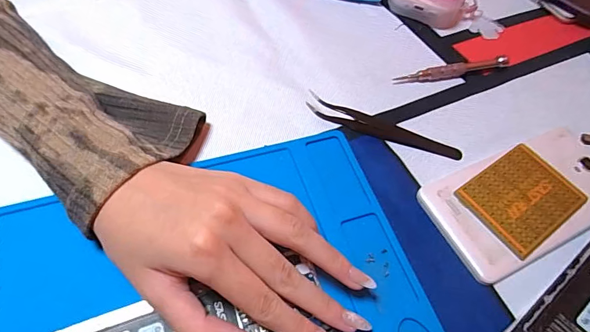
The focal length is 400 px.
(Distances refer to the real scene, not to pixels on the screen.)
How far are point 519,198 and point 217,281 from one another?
0.656 ft

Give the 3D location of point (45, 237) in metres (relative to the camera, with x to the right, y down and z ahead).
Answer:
(-0.144, 0.041, 0.232)

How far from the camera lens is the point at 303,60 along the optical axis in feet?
1.09

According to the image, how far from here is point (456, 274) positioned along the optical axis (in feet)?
0.79

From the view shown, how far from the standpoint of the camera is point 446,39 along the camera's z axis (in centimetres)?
36.8

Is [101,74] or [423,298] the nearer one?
[423,298]

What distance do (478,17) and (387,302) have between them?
29.4 cm

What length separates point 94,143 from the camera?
8.73 inches

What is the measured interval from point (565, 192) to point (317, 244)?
17.9 centimetres

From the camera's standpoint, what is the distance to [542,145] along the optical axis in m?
0.29

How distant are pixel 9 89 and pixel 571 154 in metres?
0.37

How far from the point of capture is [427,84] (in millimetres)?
330

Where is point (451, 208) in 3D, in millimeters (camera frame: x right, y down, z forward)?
(101, 27, 258)

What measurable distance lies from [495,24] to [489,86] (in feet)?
0.30

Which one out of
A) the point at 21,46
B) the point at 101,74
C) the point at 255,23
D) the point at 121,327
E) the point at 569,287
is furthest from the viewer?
the point at 255,23

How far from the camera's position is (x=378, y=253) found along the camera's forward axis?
0.24 m

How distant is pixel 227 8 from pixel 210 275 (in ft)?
0.88

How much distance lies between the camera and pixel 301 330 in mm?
198

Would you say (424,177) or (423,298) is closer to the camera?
(423,298)

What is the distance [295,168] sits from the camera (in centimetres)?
27.1

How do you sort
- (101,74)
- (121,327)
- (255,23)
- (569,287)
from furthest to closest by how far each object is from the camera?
(255,23)
(101,74)
(569,287)
(121,327)

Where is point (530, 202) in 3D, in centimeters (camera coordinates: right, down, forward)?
(15.3, 2.4, 26.0)

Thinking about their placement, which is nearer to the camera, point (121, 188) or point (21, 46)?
point (121, 188)
